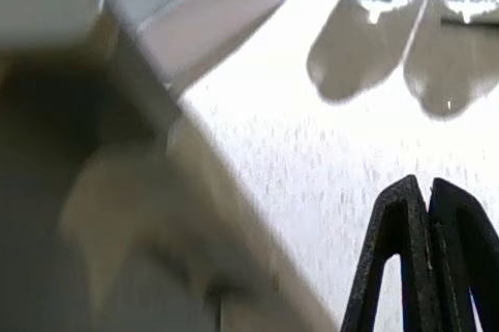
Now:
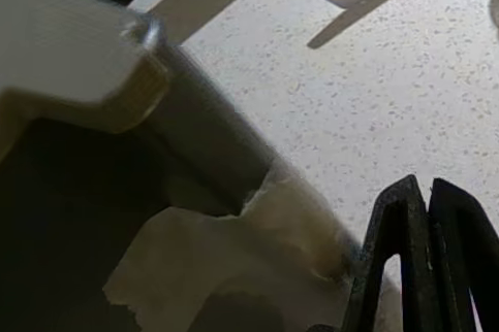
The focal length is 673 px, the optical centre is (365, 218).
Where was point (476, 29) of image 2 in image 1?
[297, 88]
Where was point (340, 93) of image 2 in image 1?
hidden
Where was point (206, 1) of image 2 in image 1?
hidden
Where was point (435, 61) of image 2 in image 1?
[264, 120]
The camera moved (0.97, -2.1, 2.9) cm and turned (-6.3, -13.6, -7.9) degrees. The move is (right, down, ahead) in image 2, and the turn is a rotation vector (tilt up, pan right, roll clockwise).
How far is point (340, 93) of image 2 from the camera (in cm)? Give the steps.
Same point in image 1: hidden, so can't triangulate
Estimated depth ≈ 49.2 cm
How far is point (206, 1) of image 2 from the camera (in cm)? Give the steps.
Same point in image 1: hidden, so can't triangulate
Estimated depth ≈ 59.4 cm
